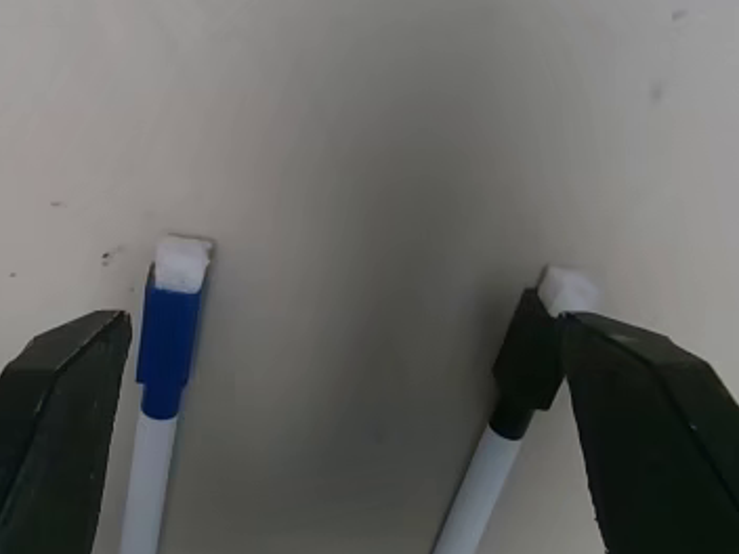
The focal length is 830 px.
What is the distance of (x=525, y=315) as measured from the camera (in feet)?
0.580

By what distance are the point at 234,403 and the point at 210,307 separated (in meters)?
0.025

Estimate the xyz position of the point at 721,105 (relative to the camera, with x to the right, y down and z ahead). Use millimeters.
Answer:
(67, -33, 167)

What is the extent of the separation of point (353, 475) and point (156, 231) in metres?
0.076

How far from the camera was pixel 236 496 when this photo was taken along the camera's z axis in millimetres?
194

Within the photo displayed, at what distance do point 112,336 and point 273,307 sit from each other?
6.1cm

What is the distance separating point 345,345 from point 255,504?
48mm

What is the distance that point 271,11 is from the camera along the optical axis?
0.147 metres

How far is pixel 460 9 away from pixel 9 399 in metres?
0.105

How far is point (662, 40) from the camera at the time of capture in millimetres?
160

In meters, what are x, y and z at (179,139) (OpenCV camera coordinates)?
(-0.036, -0.026, 0.155)

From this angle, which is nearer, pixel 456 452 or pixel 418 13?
pixel 418 13

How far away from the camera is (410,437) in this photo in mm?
193

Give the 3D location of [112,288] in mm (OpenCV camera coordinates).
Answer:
(-53, 2, 166)

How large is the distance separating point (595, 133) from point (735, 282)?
48 millimetres

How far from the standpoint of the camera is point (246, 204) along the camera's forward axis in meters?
0.162

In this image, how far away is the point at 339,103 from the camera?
15.6 centimetres

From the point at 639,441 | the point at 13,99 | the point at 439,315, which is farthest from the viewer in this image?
the point at 439,315

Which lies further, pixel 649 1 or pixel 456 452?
pixel 456 452

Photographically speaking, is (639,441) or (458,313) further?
(458,313)

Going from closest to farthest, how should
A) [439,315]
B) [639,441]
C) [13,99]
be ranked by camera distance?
1. [639,441]
2. [13,99]
3. [439,315]

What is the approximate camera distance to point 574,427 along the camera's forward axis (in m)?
0.197

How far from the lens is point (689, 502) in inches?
3.65
